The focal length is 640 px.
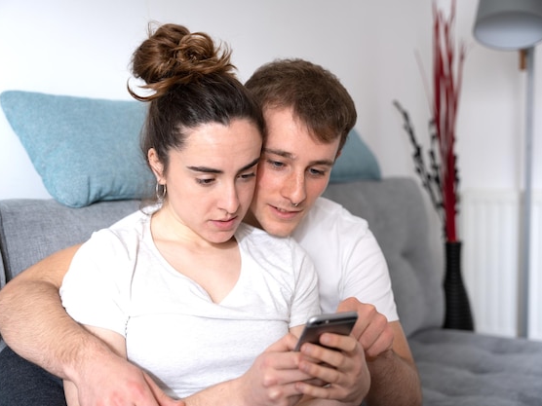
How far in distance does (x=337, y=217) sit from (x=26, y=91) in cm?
84

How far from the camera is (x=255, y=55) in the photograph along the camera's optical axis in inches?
92.4

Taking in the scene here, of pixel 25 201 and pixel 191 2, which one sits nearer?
pixel 25 201

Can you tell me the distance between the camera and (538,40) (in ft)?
8.84

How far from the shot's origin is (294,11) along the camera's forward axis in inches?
100

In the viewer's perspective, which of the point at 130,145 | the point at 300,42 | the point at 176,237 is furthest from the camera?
the point at 300,42

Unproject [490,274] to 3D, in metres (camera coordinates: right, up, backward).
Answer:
(1.13, -0.37, -3.30)

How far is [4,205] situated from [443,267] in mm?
2728

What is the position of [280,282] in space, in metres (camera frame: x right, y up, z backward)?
(0.02, -0.16, -1.24)

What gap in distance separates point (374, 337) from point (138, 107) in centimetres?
87

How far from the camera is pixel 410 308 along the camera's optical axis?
2.23 meters

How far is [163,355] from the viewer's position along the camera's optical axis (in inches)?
43.3

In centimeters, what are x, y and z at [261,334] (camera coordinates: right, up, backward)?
(-2, -24, -117)

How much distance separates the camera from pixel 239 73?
2270mm

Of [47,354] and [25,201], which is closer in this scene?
[47,354]

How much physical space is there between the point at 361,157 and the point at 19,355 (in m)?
1.54

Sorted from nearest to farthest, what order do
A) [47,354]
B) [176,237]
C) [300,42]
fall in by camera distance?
[47,354] → [176,237] → [300,42]

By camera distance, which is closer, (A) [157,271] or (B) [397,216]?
(A) [157,271]

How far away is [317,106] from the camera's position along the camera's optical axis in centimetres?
134

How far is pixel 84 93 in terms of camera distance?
1.72 meters

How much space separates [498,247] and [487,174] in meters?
0.39

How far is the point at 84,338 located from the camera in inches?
40.1

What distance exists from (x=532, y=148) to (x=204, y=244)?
2.29 meters
